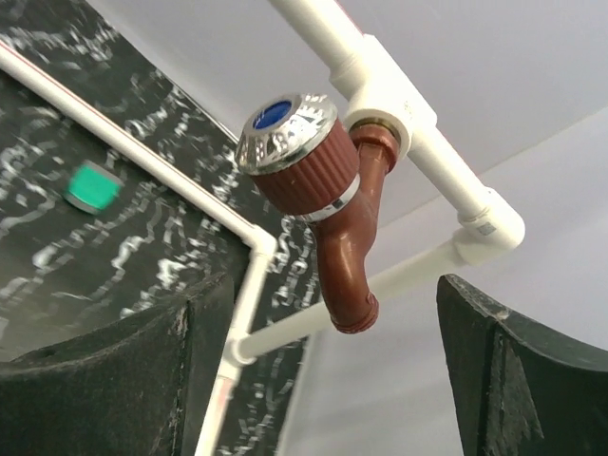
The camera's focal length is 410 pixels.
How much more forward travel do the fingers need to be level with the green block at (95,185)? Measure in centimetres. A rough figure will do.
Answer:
That'd be 26 centimetres.
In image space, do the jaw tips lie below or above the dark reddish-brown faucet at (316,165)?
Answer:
In the image, the jaw tips are below the dark reddish-brown faucet at (316,165).
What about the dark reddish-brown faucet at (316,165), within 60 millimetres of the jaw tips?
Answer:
yep
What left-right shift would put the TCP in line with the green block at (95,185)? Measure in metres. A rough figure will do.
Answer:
Best guess: 0.28 metres left.
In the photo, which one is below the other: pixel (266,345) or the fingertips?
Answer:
Pixel (266,345) appears below the fingertips in the photo.
